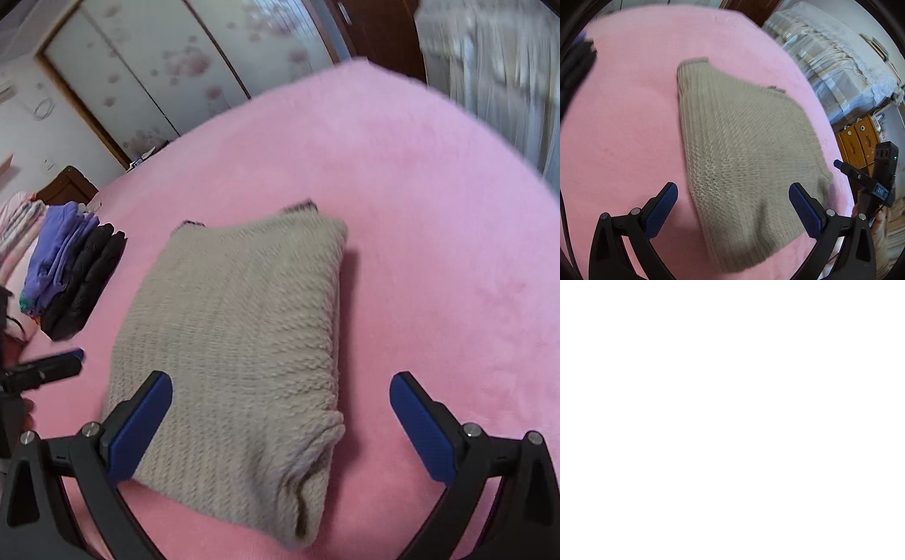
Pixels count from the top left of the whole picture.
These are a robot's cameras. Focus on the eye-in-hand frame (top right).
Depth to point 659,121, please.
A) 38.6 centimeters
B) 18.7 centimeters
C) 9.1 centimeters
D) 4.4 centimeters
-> B)
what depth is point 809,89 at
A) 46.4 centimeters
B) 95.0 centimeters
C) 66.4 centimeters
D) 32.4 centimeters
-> A)
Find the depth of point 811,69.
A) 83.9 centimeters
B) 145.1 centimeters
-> A)
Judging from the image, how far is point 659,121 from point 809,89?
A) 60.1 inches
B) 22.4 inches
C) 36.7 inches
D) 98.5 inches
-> B)
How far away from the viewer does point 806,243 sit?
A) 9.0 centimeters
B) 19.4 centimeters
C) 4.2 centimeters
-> B)
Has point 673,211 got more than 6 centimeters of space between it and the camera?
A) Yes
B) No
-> A)
